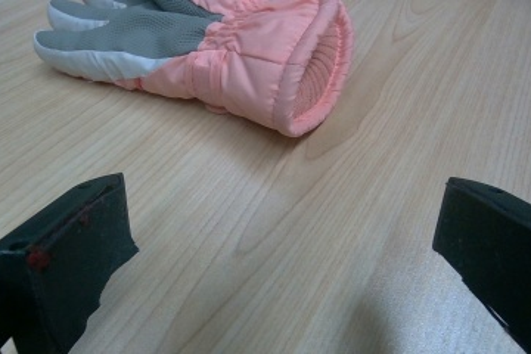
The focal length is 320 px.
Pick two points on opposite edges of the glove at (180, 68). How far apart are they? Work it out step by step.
True size: about 17.9 cm
Edge pixels: (56, 68), (348, 68)
Apparent size = 348 - 56 = 292 px
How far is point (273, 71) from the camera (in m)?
0.139
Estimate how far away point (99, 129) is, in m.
0.177
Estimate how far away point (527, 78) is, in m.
0.190
